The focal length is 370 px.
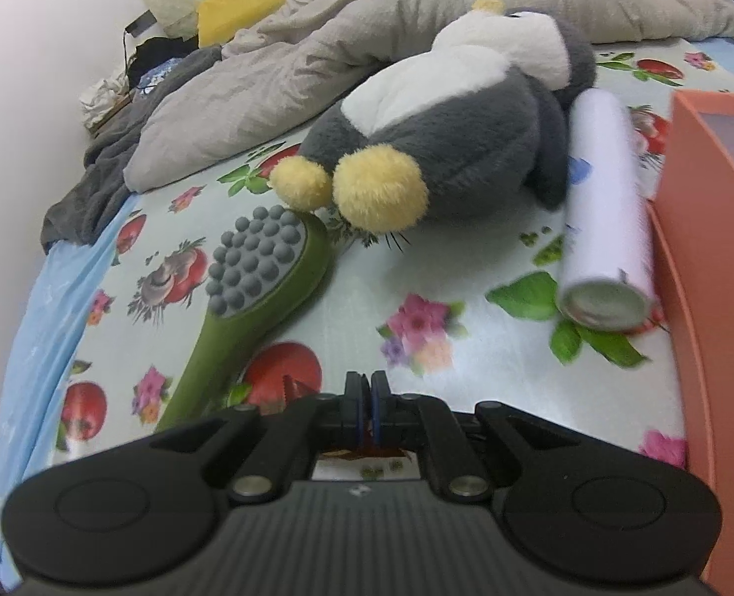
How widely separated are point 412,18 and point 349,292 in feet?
1.094

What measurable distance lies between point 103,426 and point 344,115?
368mm

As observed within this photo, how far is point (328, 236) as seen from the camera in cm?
28.3

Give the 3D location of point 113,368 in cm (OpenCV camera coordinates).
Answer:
(-27.1, 7.8, 32.3)

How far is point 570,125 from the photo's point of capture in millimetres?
237

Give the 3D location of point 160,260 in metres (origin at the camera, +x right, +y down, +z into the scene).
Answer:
(-0.243, -0.043, 0.383)

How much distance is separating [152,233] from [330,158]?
29.7cm

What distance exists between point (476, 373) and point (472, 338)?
0.94 inches

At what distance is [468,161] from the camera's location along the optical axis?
0.178 metres

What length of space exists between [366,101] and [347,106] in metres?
0.022

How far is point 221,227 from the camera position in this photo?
36.5 centimetres

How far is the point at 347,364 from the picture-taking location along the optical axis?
0.244m

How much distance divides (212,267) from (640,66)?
21.29 inches

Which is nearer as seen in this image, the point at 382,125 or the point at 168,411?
the point at 382,125

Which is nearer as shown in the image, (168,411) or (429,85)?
(429,85)

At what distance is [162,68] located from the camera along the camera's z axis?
1.137 meters

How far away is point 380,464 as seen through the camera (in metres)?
0.195

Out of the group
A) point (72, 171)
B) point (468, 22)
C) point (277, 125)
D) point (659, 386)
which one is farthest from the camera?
point (72, 171)

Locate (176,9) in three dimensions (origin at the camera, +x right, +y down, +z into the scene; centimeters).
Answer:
(-86.6, -130.8, 111.4)

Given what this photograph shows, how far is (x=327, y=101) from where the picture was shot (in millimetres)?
410

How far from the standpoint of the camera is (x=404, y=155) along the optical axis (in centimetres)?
17.2

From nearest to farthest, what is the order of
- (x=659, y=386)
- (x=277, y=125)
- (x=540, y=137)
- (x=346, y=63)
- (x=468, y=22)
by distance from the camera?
1. (x=659, y=386)
2. (x=540, y=137)
3. (x=468, y=22)
4. (x=346, y=63)
5. (x=277, y=125)

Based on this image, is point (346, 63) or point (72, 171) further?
point (72, 171)
